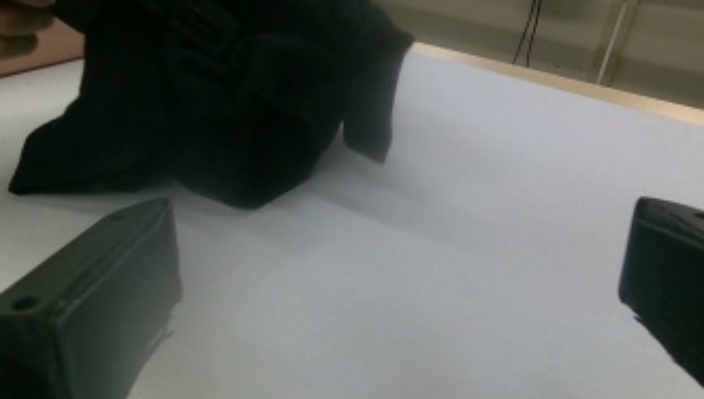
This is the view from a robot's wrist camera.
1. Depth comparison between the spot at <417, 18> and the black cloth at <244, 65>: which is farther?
the spot at <417, 18>
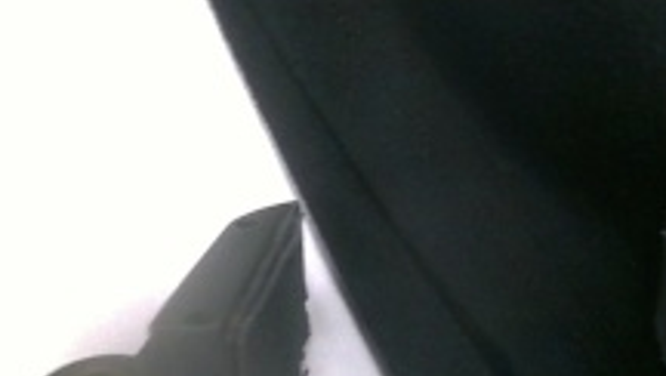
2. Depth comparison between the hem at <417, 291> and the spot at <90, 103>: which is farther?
the spot at <90, 103>
